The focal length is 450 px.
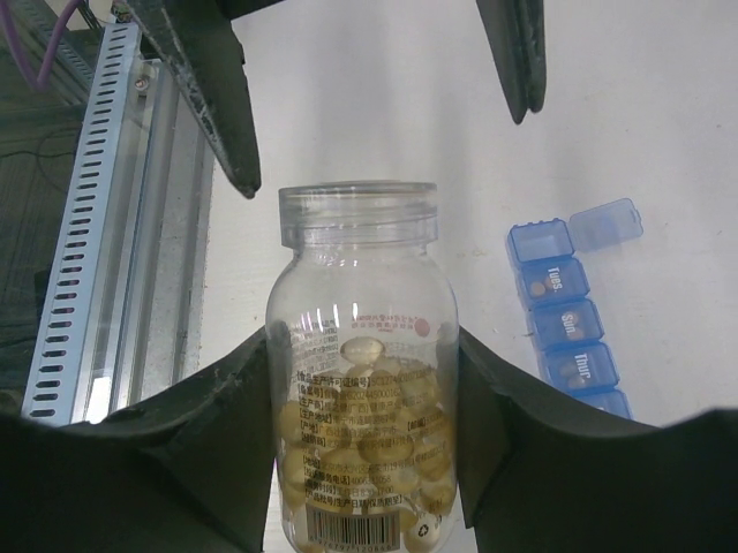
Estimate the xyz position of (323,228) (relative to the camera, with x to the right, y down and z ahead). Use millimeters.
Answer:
(-10, -11, 97)

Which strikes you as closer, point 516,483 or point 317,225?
point 516,483

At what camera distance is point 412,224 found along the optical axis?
9.9 centimetres

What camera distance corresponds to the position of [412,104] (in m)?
0.37

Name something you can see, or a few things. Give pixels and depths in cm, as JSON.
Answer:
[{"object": "strip", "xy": [67, 254], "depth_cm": 35.2}, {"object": "bottle", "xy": [360, 381], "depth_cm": 9.8}, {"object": "pills", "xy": [363, 451], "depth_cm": 10.0}]

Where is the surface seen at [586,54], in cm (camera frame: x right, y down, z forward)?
(18.1, -18.9, 37.3)

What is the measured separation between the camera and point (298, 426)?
0.342 ft

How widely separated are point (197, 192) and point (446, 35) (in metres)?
0.26

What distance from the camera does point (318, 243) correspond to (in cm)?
9.9

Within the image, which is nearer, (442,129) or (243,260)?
(243,260)

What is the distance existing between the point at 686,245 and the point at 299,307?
0.32m

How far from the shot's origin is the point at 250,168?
13.6 cm

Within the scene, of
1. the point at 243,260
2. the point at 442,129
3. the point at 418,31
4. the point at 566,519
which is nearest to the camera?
the point at 566,519

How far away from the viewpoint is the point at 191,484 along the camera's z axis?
0.233 ft

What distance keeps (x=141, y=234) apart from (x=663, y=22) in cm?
46.8

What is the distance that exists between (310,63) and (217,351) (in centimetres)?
26.0

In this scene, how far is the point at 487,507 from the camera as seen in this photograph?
92 millimetres

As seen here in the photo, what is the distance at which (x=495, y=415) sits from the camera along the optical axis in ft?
0.28
